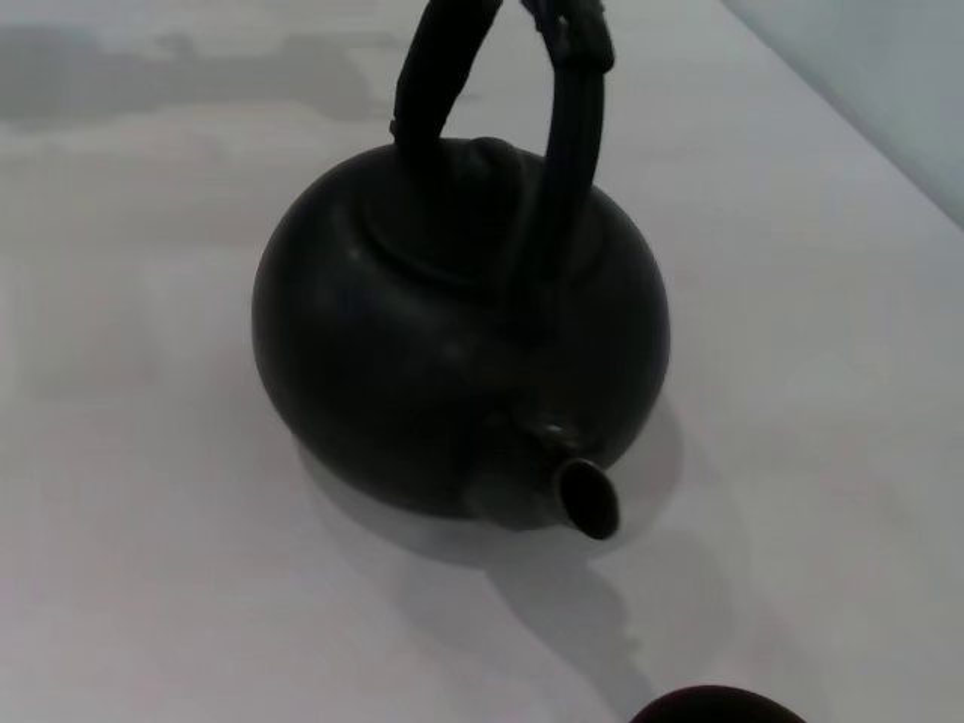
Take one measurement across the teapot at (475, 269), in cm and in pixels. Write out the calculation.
Real span ~ 11.7 cm
Endpoints: (258, 269), (657, 269)
Span in the image = 657 - 258 = 399 px
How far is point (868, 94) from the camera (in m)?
0.486
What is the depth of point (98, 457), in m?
0.285
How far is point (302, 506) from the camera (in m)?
0.283
